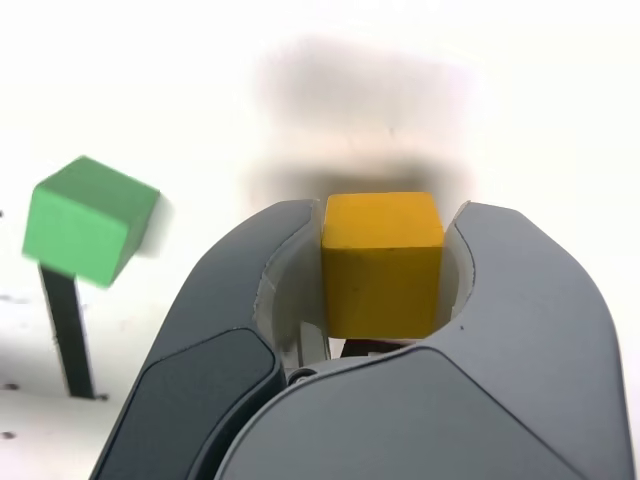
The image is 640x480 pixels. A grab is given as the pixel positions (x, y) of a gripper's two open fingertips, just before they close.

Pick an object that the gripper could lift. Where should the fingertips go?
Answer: [[80, 126], [124, 277]]

